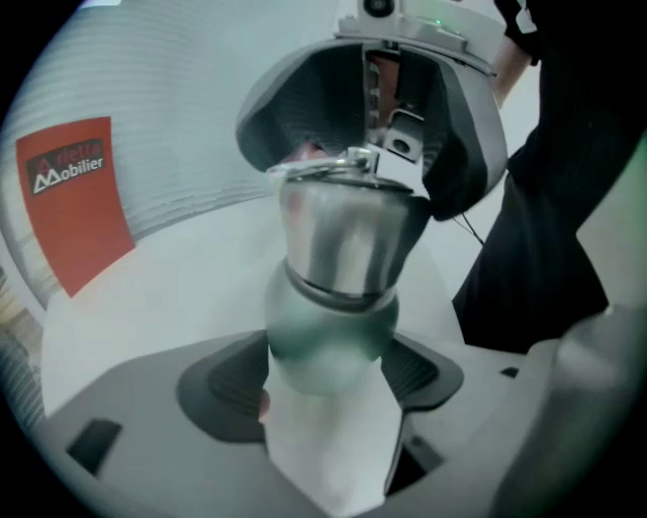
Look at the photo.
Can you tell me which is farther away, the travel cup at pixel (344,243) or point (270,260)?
point (270,260)
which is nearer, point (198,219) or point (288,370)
point (288,370)
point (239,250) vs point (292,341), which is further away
point (239,250)
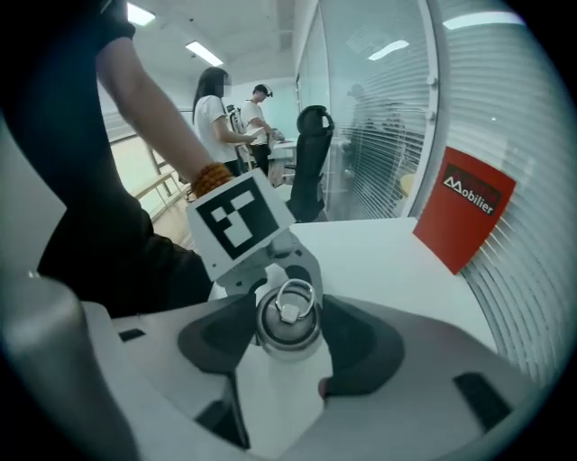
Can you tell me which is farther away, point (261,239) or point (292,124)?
point (292,124)
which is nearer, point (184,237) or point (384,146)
point (384,146)
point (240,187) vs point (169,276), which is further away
point (169,276)
